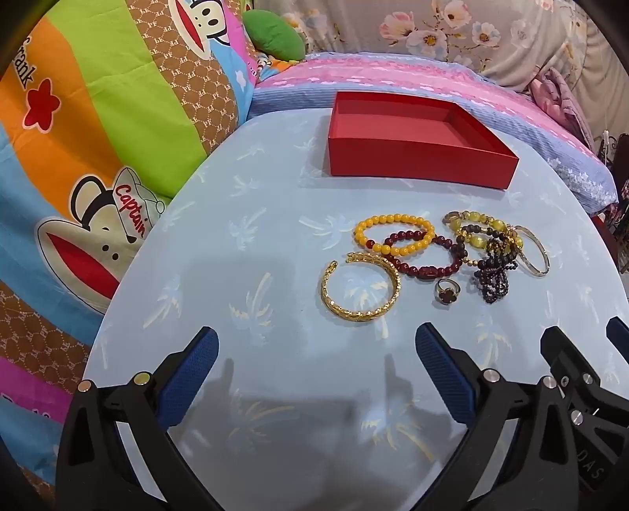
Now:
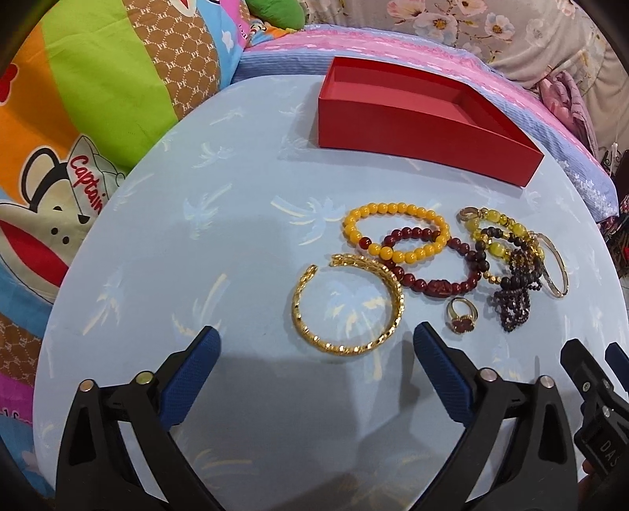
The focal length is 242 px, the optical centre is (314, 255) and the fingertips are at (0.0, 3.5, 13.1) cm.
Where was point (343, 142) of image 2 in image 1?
[349, 171]
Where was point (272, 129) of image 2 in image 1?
[290, 162]
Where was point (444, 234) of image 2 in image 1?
[430, 233]
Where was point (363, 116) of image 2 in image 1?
[363, 149]
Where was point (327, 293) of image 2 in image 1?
[345, 280]
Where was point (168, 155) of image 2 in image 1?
[205, 186]
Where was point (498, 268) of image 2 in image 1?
[478, 256]
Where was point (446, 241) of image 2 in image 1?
[431, 238]
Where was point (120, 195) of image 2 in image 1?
[167, 219]
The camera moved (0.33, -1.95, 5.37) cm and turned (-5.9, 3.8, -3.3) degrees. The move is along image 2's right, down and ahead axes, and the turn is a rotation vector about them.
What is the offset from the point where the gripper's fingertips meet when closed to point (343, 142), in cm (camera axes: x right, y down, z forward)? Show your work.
In image 1: (349, 171)
Lens distortion: small
Corrected for the turn = (349, 171) rotated by (5.9, -3.8, 3.3) degrees = (340, 145)
Parallax in x = 340 - 343 = -3 px, too small to triangulate
Depth by eye ≈ 19.9 cm
Right of the camera ≈ 2.5 cm
Down from the camera ≈ -10.1 cm
From the fingertips = (right, down, depth) - fingertips = (2.5, -10.1, 19.9) - (0.0, 3.5, 13.1) = (2.5, -13.6, 6.8) cm
Between the fingers? no
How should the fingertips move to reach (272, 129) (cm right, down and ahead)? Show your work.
In image 1: (290, 162)
Lens distortion: too large to triangulate
Depth by eye ≈ 23.1 cm
Right of the camera ≈ -4.5 cm
Down from the camera ≈ -13.5 cm
From the fingertips = (right, down, depth) - fingertips = (-4.5, -13.5, 23.1) - (0.0, 3.5, 13.1) = (-4.5, -17.0, 10.0) cm
Between the fingers? no
